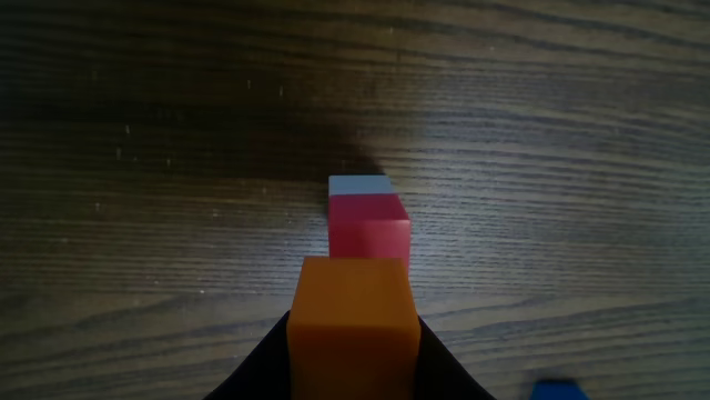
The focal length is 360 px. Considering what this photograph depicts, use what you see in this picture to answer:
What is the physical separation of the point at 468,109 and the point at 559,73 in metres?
0.04

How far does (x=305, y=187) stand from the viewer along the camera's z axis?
6.29 inches

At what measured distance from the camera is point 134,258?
0.17m

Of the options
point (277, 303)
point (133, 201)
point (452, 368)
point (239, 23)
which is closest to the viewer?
point (452, 368)

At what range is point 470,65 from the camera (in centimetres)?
14.7

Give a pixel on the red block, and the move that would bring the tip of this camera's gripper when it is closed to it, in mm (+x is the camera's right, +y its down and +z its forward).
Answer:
(372, 227), offset (7, -27, 17)

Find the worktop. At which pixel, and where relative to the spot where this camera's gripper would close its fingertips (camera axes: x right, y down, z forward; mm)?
(555,132), offset (91, -66, 61)

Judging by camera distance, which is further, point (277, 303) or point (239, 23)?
point (277, 303)

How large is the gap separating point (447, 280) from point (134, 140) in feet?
0.51

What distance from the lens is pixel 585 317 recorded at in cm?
19.2

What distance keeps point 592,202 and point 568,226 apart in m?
0.01

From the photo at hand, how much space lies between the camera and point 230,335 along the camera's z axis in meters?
0.18

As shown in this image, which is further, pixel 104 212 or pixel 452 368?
pixel 104 212

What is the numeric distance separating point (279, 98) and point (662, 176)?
0.591 ft

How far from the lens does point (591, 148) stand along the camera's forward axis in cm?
16.1

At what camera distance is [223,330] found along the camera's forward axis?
18.3 cm

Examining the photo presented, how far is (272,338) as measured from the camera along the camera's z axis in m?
0.09

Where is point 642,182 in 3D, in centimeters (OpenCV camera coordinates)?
(13.9, -0.9, 16.8)

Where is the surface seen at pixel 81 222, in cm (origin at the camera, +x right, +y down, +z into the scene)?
(-12.0, 1.0, 16.0)
